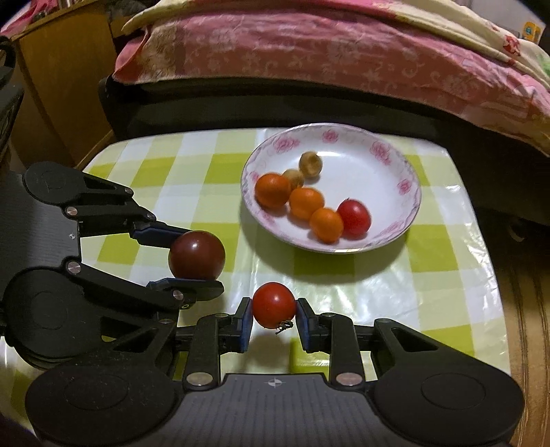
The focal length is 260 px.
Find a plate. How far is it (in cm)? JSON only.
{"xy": [363, 168], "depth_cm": 27.8}
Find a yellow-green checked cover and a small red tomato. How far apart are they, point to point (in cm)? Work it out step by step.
Yellow-green checked cover: at (432, 281), depth ≈ 20.5 cm
Small red tomato: at (274, 304), depth ≈ 13.8 cm
Gap in the image plane ≈ 14.8 cm
Depth gap = 20.5 - 13.8 = 6.7 cm
Straight-line distance = √(gap in the image plane² + depth gap²) = √(14.8² + 6.7²) = 16.2 cm
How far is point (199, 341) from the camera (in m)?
0.077
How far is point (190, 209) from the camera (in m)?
0.274
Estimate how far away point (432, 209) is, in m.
0.247
